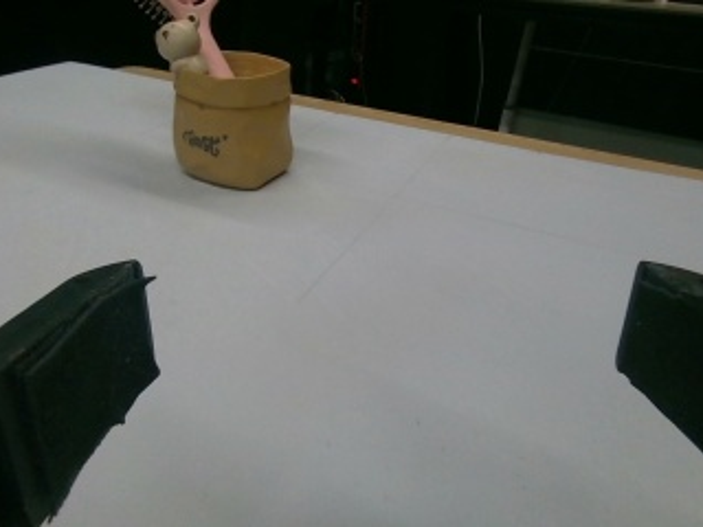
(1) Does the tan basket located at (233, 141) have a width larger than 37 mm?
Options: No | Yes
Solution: Yes
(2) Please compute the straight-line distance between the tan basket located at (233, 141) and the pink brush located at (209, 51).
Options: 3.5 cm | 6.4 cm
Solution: 6.4 cm
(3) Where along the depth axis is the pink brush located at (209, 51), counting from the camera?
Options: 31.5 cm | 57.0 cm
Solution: 31.5 cm
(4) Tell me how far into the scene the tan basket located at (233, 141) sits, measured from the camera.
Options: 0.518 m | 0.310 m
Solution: 0.310 m
